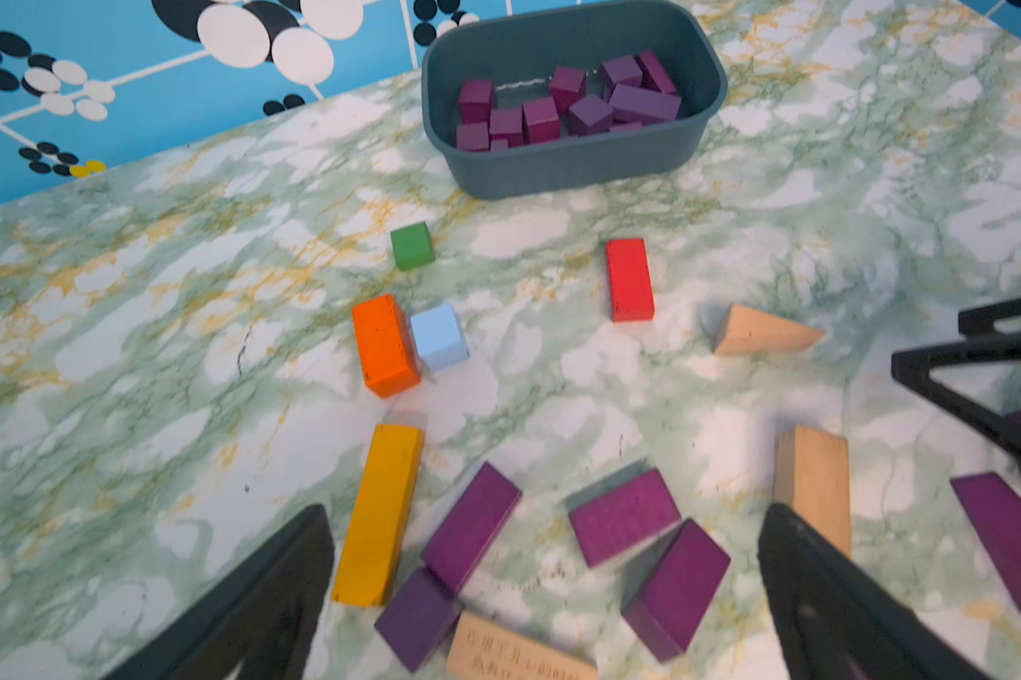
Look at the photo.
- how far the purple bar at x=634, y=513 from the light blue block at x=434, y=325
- In the real scene, the purple bar at x=634, y=513 and the light blue block at x=434, y=325 are separated by 16.7 cm, point to point.
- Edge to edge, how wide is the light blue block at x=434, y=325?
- The true width of the light blue block at x=434, y=325 is 3.2 cm.
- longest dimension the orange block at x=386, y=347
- The maximum extent of the orange block at x=386, y=347 is roughly 6.4 cm.
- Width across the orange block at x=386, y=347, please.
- Width-wise, the orange block at x=386, y=347 comes in at 3.5 cm.
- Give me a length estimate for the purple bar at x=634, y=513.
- The length of the purple bar at x=634, y=513 is about 5.9 cm.
